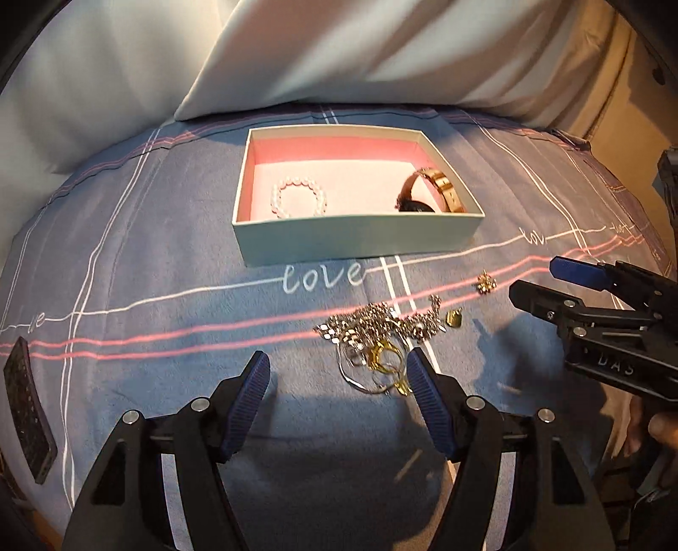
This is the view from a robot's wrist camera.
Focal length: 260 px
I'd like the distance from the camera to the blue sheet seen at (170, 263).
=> About 19.3 cm.
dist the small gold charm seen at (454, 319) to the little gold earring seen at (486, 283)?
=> About 5.2 cm.
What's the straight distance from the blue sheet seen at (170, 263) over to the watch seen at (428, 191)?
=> About 27.7 cm.
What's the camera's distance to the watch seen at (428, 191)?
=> About 27.3 cm.
